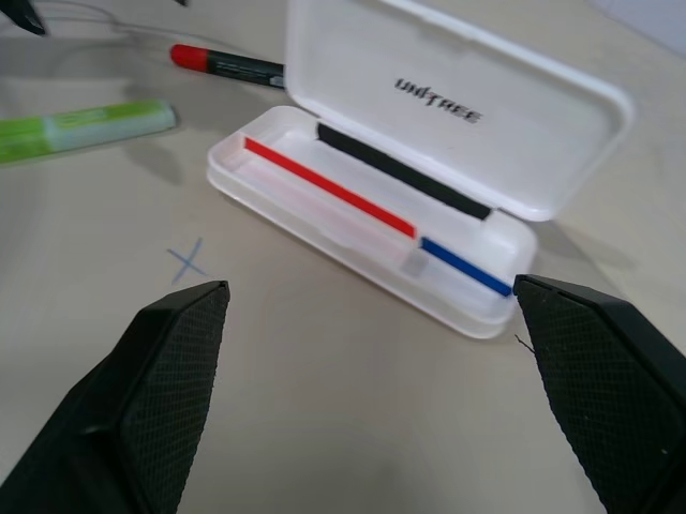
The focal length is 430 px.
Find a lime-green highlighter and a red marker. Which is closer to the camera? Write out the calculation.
Lime-green highlighter: pixel (27, 138), depth ≈ 24.3 cm
Red marker: pixel (200, 59), depth ≈ 32.6 cm
Comparison: 24.3 < 32.6
Closer: lime-green highlighter
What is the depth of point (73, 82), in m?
0.295
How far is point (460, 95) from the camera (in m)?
0.234
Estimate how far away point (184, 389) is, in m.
0.074
